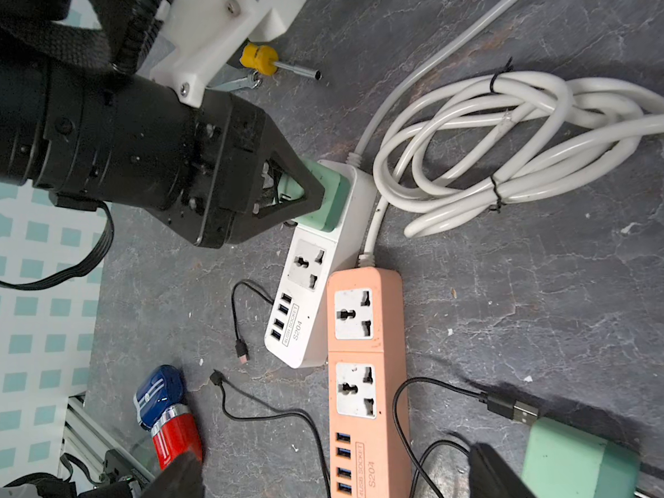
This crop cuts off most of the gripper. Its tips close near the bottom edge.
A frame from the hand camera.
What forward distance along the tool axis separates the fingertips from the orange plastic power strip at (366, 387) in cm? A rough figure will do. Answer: 14 cm.
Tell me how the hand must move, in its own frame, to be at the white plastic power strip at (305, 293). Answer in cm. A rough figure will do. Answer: Left: 2 cm, then down: 6 cm, then forward: 20 cm.
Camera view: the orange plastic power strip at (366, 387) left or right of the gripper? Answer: Right.
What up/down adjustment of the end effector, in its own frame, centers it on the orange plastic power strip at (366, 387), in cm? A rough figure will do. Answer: Down: 10 cm.
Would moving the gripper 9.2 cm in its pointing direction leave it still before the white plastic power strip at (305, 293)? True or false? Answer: True.
